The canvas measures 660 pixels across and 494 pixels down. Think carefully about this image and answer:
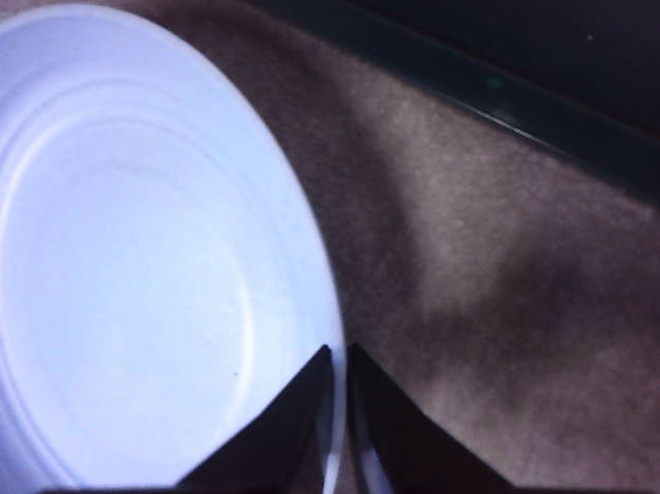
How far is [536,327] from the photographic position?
0.360 feet

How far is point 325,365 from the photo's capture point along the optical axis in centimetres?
10.6

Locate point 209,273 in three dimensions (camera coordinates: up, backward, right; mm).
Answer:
(-9, -161, -41)

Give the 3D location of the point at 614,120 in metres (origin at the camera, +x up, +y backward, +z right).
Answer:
(0.027, -0.099, 0.060)

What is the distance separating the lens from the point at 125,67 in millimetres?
151

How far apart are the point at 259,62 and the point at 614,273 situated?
4.35 inches

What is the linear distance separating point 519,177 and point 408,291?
0.130 ft

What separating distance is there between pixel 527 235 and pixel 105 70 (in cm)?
13.8

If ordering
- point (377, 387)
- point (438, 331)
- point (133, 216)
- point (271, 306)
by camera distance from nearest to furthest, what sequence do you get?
point (377, 387), point (438, 331), point (271, 306), point (133, 216)

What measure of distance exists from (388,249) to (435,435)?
0.058 meters

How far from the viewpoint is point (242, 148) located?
5.63 inches

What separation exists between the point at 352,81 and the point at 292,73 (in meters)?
0.020

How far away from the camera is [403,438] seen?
0.076 m

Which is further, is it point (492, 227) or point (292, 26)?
point (292, 26)

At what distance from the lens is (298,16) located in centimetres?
13.3

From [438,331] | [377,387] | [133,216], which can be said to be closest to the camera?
[377,387]

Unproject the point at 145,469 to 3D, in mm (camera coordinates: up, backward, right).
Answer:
(-83, -176, -68)

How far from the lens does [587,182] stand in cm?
10.3

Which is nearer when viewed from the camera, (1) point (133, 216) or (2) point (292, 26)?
(2) point (292, 26)

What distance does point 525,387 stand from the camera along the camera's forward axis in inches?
4.40

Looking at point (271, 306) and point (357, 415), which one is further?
point (271, 306)

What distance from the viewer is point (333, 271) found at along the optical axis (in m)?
0.134

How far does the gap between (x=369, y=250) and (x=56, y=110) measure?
0.127m
